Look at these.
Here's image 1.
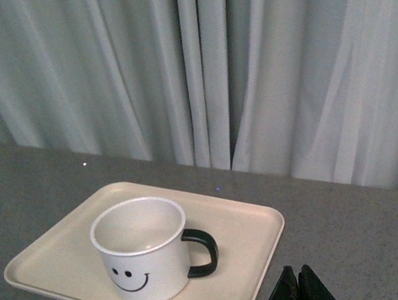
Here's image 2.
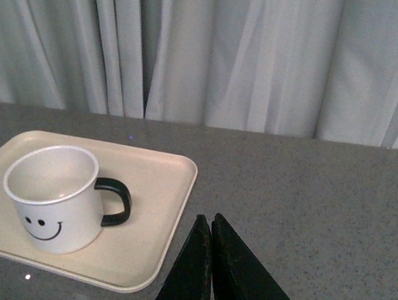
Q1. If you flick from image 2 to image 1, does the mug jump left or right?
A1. Right.

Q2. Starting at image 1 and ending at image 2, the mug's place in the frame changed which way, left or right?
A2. Left.

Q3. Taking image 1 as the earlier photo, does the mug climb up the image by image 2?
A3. Yes.

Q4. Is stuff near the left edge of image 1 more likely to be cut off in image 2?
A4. Yes.

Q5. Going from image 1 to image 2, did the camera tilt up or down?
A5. Down.

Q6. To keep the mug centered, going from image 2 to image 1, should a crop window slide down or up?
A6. Down.

